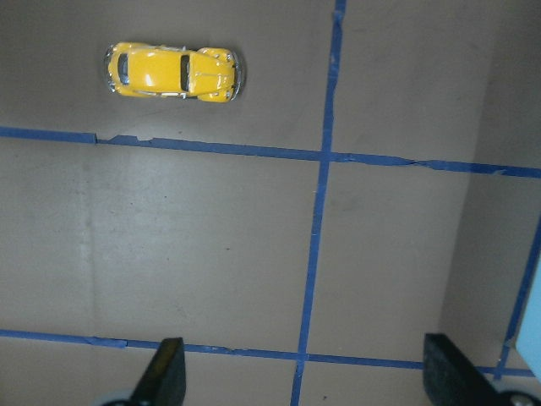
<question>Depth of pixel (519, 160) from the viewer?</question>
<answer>0.397 m</answer>
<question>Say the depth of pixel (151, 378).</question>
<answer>0.116 m</answer>
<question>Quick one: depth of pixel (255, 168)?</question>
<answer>0.404 m</answer>
